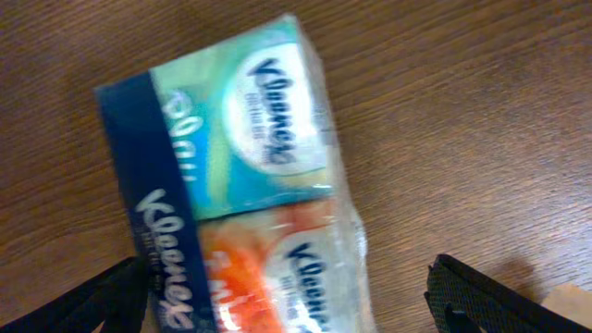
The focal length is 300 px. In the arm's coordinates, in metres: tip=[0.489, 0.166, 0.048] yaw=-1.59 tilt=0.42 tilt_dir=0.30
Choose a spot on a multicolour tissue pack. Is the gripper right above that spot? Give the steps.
Multicolour tissue pack: at (245, 221)
Going straight down, the gripper lands at: (293, 273)
Error right in the picture: about -0.012 m
Error up in the picture: about 0.019 m
Picture right, in the arm's axes = (cos(yaw), sin(yaw)) = (cos(-1.59), sin(-1.59)) = (-0.019, -1.000)
Picture up, in the arm's axes = (-sin(yaw), cos(yaw)) = (1.000, -0.019)
Move = error right * picture right + error up * picture up = -0.012 * (-0.019, -1.000) + 0.019 * (1.000, -0.019) = (0.019, 0.012) m
New position = tip + move = (0.489, 0.166) + (0.019, 0.012) = (0.508, 0.178) m
Length of the move = sqrt(0.019^2 + 0.012^2) = 0.022 m
Lined up (within 0.02 m)? 0.022 >= 0.02, so no
